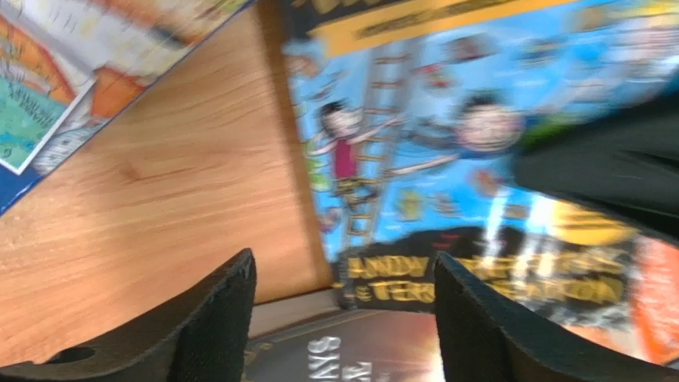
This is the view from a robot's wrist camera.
From the fingertips, the distance to the blue cartoon book at (x=486, y=30) comes to 8.3 centimeters.
